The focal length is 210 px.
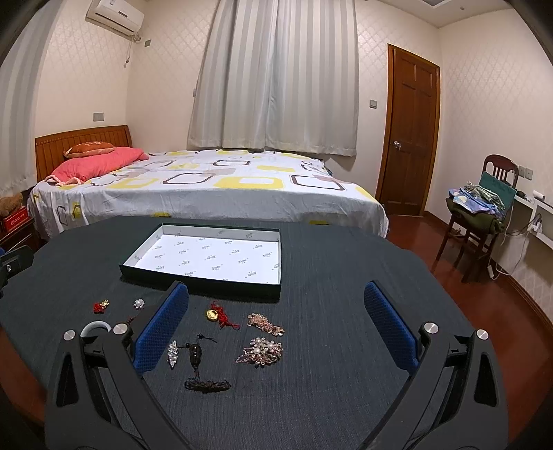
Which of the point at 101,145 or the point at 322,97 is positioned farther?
the point at 322,97

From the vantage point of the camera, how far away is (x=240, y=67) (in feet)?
5.266

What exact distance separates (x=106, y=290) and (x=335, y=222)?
707 millimetres

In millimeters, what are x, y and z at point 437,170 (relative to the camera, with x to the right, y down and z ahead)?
(1999, -661, 2037)

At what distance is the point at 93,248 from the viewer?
43.5 cm

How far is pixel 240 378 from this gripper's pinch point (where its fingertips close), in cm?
18.4

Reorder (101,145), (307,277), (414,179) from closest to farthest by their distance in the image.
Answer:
(307,277)
(101,145)
(414,179)

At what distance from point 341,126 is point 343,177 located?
532 millimetres

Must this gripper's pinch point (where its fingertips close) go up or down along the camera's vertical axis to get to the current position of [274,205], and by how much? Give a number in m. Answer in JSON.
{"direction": "up", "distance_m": 0.098}

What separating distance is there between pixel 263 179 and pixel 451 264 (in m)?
1.727

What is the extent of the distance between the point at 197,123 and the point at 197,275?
1918mm

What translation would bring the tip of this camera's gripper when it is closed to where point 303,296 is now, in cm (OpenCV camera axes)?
(4.7, 9.5, 23.9)

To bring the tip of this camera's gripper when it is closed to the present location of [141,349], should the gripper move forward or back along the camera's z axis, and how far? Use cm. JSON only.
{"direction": "back", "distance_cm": 7.2}

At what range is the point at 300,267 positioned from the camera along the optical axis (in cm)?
45.2

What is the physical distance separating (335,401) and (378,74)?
2.549 m

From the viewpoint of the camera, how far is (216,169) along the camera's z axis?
1.091m

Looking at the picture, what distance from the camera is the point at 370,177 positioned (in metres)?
2.148

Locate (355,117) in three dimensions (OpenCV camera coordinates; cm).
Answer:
(78.6, -105.1, 184.0)

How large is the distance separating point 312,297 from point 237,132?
1.863 meters

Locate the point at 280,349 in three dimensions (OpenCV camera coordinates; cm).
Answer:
(0.5, 17.1, 25.5)

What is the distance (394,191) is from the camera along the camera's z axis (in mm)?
2187

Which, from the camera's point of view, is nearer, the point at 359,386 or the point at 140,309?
the point at 359,386

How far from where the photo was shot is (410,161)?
2.038m

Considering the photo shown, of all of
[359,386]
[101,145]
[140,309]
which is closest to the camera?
[359,386]

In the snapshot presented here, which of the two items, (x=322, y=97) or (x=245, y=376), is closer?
(x=245, y=376)

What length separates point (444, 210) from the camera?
77.44 inches

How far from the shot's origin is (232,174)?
935 mm
